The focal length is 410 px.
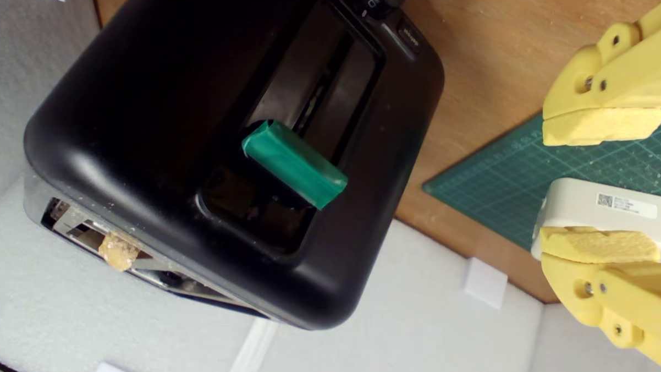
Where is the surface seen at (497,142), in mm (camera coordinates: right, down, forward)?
(194, -51, 476)

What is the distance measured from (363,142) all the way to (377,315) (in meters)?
0.450

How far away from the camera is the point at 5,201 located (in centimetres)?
58.0

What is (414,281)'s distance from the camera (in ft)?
2.326

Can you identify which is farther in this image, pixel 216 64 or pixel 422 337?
pixel 422 337

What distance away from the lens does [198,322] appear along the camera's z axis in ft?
1.957

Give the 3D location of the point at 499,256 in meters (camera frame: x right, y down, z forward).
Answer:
(0.288, 0.120, 0.700)

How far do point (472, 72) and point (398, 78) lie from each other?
0.125 metres

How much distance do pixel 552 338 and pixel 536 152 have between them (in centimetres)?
41.7

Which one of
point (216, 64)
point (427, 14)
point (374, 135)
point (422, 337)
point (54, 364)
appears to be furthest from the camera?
point (422, 337)

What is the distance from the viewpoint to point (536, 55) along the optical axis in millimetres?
368

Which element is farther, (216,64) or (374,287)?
(374,287)

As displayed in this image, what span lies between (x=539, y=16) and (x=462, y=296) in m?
0.515

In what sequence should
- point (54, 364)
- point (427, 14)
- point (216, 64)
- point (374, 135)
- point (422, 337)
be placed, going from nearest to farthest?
point (216, 64) < point (374, 135) < point (427, 14) < point (54, 364) < point (422, 337)

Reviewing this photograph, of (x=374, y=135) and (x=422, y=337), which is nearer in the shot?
(x=374, y=135)

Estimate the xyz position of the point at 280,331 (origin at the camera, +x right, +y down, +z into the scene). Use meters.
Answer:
(-0.078, 0.225, 0.623)

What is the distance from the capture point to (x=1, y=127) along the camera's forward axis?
1.734 ft

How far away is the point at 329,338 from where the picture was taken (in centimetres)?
63.8

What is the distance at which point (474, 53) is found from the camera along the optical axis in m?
0.394

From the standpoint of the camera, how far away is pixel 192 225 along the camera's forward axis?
22.4cm

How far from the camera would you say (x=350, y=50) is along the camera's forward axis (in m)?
0.305

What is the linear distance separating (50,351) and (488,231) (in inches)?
25.78

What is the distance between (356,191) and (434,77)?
0.468 feet
